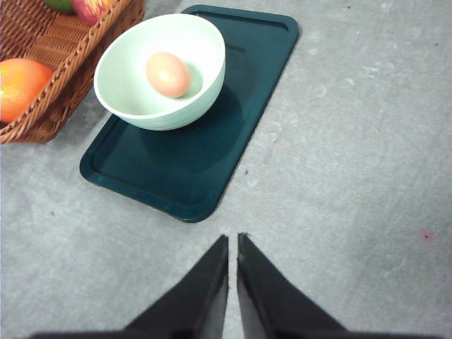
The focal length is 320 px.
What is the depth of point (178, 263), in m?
0.28
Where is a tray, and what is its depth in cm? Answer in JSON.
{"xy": [178, 171], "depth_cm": 32.0}
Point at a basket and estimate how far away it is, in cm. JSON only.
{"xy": [44, 35], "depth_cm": 45.3}
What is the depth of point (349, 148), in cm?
29.9
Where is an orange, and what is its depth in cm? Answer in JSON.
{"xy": [24, 77], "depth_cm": 33.9}
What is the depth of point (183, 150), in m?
0.33
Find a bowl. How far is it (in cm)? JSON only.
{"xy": [123, 88], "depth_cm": 32.8}
